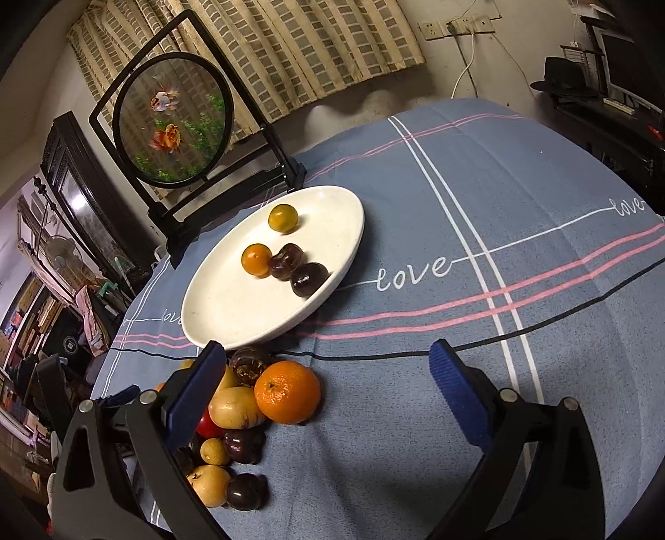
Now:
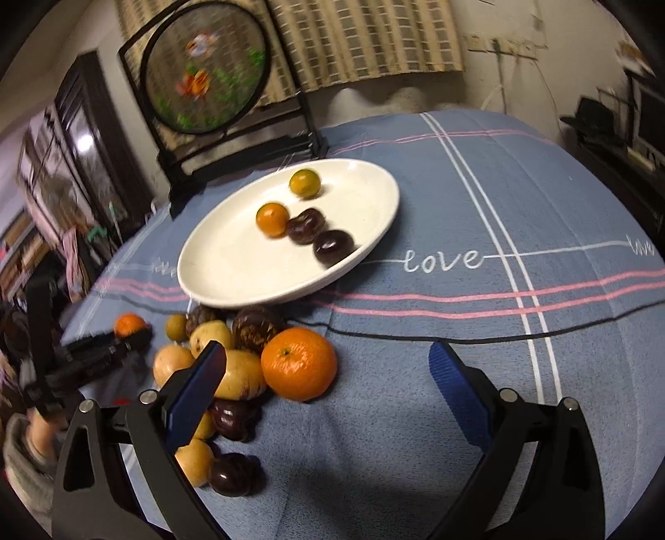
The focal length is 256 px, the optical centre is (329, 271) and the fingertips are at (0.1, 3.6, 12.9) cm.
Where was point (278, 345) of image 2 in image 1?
[265, 379]
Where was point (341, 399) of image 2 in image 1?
[329, 418]
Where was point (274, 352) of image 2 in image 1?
[262, 385]
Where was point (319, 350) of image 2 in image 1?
[299, 380]
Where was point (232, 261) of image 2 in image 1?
[226, 305]
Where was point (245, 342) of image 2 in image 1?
[243, 378]
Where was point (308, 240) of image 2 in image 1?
[288, 276]
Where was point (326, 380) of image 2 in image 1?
[309, 403]
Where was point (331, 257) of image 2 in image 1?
[307, 290]
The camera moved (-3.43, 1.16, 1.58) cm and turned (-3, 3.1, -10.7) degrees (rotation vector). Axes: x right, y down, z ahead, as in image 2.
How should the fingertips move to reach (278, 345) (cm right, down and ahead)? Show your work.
Same point in image 1: (265, 379)
Lens distortion: too large to triangulate
Depth ≈ 14.2 cm
Right of the camera ≈ -2.9 cm
Down from the camera ≈ 4.3 cm
Offset = (right, down, depth) − fingertips = (-2.9, 4.3, 14.2) − (0.1, 3.6, 12.9) = (-3.0, 0.7, 1.3) cm
Is that point where the fingertips would close? maybe
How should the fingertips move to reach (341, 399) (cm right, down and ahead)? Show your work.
Same point in image 1: (329, 418)
Lens distortion: too large to triangulate
Depth ≈ 14.1 cm
Right of the camera ≈ 0.7 cm
Down from the camera ≈ 7.8 cm
Offset = (right, down, depth) − fingertips = (0.7, 7.8, 14.1) − (0.1, 3.6, 12.9) = (0.6, 4.2, 1.2) cm
Is that point where the fingertips would close? no
